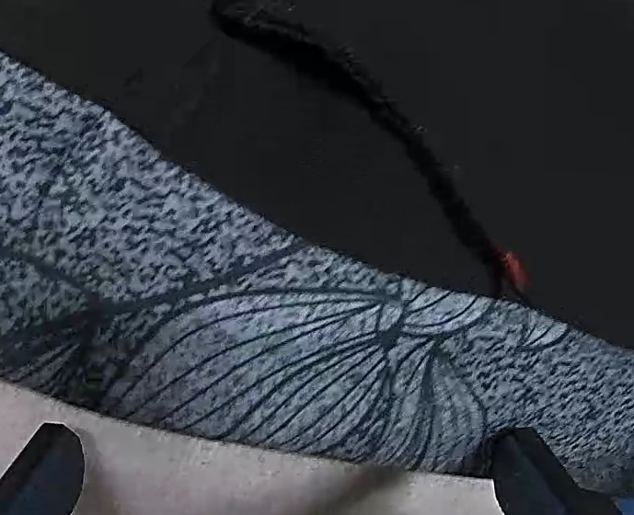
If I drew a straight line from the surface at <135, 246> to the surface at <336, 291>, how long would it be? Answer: Around 3.7 cm.
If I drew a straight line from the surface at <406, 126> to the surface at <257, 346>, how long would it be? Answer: Around 5.2 cm.
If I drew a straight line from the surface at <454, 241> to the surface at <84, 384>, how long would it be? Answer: Around 7.6 cm.
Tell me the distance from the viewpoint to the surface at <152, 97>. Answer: Around 9.2 cm.
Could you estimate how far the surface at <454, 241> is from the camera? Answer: Around 11.4 cm.
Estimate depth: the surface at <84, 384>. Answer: Around 8.2 cm.
